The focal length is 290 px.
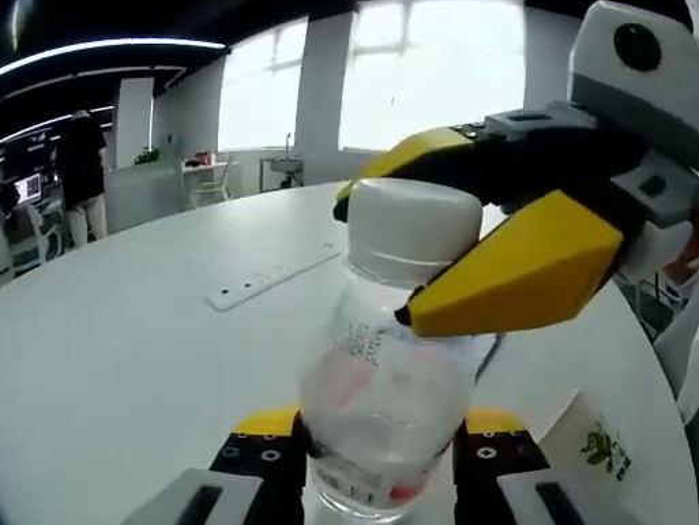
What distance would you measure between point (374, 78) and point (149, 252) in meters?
2.762

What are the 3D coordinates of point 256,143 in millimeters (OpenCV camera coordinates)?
(-1298, -1631, 3579)

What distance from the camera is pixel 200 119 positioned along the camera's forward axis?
4.122 metres

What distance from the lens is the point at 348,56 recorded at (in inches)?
97.64

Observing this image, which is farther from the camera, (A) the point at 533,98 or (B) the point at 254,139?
(B) the point at 254,139

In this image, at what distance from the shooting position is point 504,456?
0.201 ft

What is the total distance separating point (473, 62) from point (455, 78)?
24.1cm

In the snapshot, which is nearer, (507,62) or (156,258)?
(156,258)

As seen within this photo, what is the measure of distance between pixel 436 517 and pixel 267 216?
2.411ft

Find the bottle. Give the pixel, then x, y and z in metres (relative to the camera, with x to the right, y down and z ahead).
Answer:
(382, 408), at (0.008, 0.037, 0.066)

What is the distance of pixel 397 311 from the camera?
62mm

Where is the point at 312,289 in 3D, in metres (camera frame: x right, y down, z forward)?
(-0.050, 0.036, 0.384)

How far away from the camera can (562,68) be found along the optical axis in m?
1.454

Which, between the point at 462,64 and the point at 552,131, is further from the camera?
the point at 462,64

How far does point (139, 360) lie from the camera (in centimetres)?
22.5

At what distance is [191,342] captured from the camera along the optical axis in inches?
10.32

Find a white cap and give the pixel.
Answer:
(410, 229)

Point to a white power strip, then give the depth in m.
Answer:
(266, 281), 0.399 m

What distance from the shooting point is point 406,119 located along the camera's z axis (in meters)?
2.436

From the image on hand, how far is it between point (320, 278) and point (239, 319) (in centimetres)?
14.3
